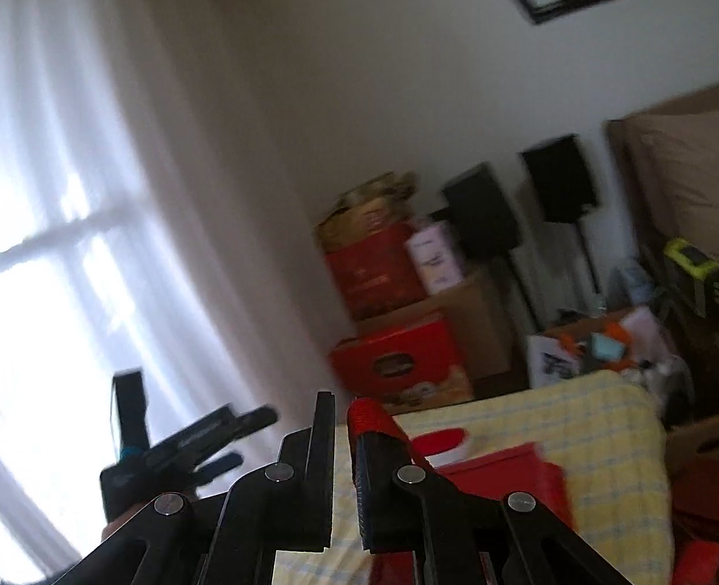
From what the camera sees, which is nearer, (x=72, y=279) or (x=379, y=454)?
(x=379, y=454)

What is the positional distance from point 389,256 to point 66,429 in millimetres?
853

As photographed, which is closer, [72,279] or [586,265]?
[72,279]

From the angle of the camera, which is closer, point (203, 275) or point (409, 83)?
point (203, 275)

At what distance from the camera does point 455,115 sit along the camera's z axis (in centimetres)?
105.4

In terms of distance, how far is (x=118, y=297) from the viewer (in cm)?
60.7

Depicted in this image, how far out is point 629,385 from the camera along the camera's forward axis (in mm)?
375

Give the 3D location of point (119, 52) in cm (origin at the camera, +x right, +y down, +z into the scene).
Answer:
(-57.6, -60.7, 58.2)

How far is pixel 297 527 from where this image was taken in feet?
0.206

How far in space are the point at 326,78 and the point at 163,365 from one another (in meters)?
1.108

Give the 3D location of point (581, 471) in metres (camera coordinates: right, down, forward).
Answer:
(0.246, 0.190, 0.298)

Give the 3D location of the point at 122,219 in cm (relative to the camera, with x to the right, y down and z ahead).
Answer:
(-50.1, -16.1, 62.8)

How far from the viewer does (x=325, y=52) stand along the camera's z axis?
3.643ft

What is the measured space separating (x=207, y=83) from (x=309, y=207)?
513 millimetres

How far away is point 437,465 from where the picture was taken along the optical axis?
436 millimetres

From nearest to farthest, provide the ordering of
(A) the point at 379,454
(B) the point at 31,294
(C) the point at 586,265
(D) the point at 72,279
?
(A) the point at 379,454 < (B) the point at 31,294 < (D) the point at 72,279 < (C) the point at 586,265

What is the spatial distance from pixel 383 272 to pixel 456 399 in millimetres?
383

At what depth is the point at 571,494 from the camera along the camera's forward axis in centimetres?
27.9

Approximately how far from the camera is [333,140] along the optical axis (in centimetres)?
123.3

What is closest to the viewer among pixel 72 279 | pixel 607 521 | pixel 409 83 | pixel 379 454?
pixel 379 454

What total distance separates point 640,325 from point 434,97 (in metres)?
0.925

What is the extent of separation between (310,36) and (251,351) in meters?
1.167

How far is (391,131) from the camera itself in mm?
1151
